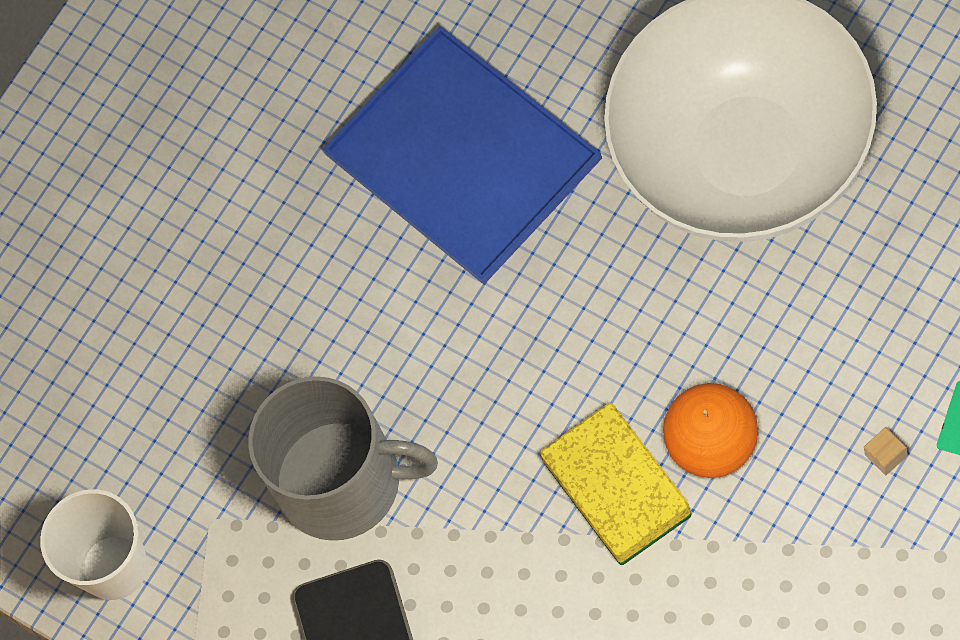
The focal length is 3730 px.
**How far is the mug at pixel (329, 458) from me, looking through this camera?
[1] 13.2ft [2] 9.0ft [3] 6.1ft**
[2]

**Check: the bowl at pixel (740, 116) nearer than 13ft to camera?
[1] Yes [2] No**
[1]

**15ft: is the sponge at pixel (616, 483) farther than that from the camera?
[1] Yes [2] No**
[2]

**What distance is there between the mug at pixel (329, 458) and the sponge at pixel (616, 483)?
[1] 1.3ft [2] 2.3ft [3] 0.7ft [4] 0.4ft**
[3]

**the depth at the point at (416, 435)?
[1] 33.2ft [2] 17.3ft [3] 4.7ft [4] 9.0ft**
[4]

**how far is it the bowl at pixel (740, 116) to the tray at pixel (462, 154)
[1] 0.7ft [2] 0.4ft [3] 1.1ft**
[1]

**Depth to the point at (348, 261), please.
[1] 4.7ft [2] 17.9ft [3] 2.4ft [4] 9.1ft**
[4]

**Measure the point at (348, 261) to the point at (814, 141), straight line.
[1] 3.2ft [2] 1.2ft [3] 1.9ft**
[2]

